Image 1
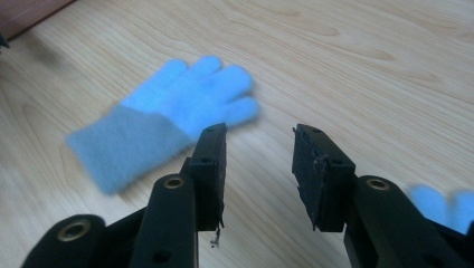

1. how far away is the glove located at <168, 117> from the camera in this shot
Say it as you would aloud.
sixteen centimetres
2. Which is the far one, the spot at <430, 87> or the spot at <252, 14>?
the spot at <252, 14>
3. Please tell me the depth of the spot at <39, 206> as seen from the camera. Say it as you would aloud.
sixteen centimetres
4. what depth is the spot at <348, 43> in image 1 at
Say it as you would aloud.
twenty-one centimetres
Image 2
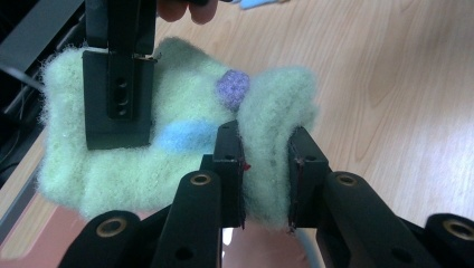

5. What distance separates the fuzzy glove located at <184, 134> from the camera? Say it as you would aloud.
ten centimetres
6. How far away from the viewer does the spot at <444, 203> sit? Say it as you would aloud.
nineteen centimetres
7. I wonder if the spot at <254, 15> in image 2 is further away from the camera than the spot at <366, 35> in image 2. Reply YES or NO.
YES
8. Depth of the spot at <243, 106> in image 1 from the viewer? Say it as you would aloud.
seventeen centimetres
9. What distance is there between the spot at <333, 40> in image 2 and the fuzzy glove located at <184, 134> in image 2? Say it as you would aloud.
twenty-six centimetres
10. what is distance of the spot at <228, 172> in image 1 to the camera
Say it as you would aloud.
sixteen centimetres
